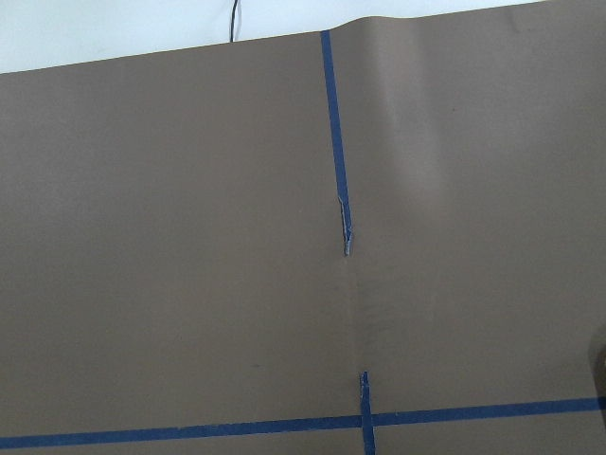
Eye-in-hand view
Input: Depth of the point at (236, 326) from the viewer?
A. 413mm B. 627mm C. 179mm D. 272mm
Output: A
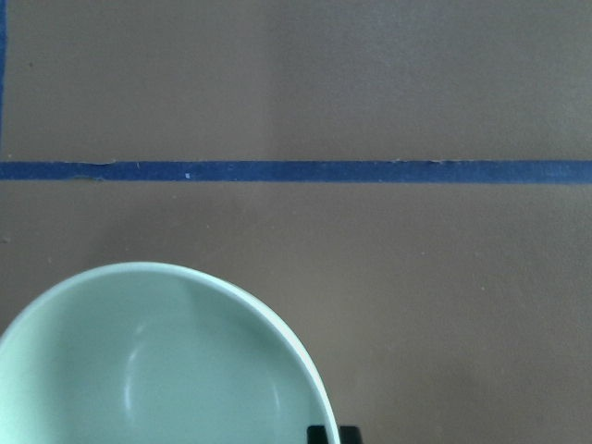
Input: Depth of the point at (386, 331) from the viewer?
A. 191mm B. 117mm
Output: A
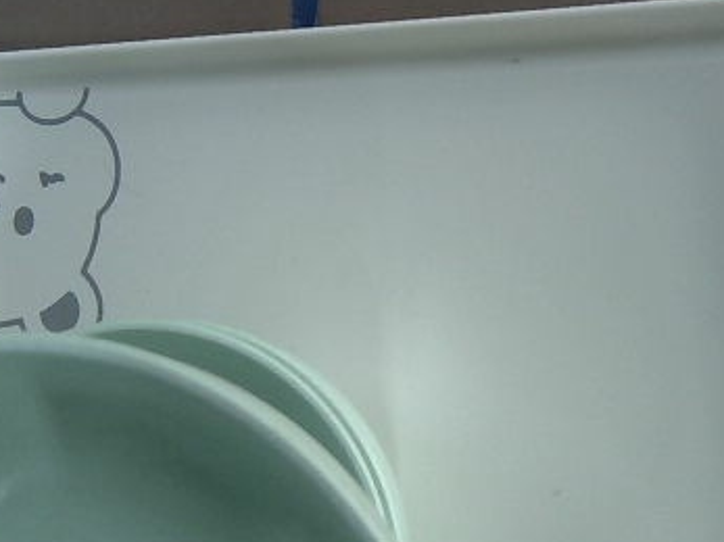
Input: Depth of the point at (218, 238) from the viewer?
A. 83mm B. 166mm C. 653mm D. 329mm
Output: D
